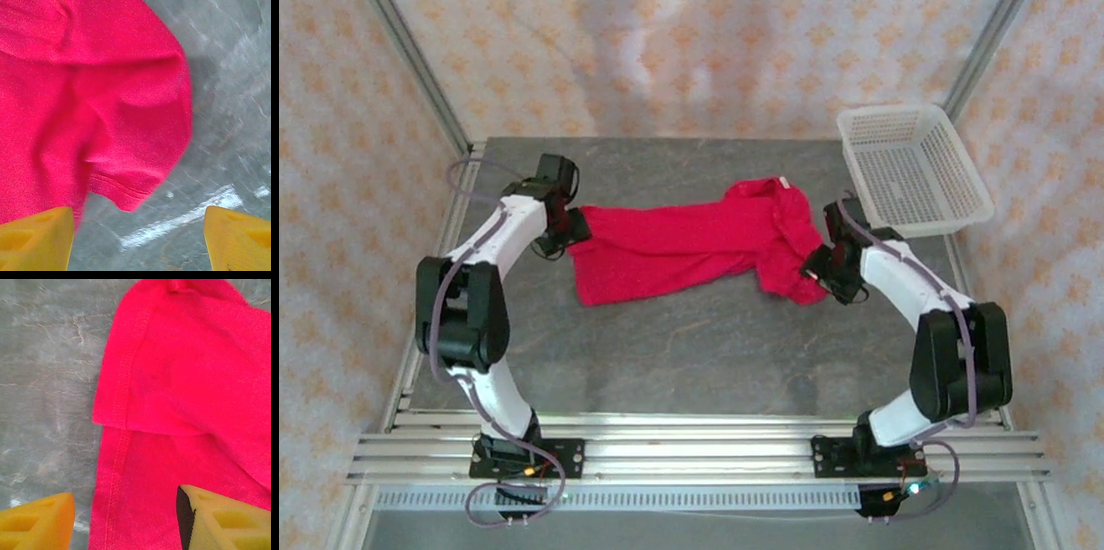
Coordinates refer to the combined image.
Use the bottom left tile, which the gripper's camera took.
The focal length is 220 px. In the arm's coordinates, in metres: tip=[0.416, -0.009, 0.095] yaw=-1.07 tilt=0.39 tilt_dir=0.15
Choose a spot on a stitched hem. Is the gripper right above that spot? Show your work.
Stitched hem: pixel (122, 392)
Where the gripper would land: (112, 452)
Error right in the picture ~ 0.008 m
Error up in the picture ~ 0.044 m
Picture right, in the arm's axes = (cos(yaw), sin(yaw)) = (cos(-1.07), sin(-1.07)) = (0.480, -0.877)
Picture up, in the arm's axes = (-sin(yaw), cos(yaw)) = (0.877, 0.480)
Move = error right * picture right + error up * picture up = 0.008 * (0.480, -0.877) + 0.044 * (0.877, 0.480) = (0.042, 0.014) m
Goal = tip + move = (0.416, -0.009) + (0.042, 0.014) = (0.458, 0.005) m
Distance to move = sqrt(0.042**2 + 0.014**2) = 0.044 m
Lined up (within 0.02 m)? 0.044 >= 0.02, so no
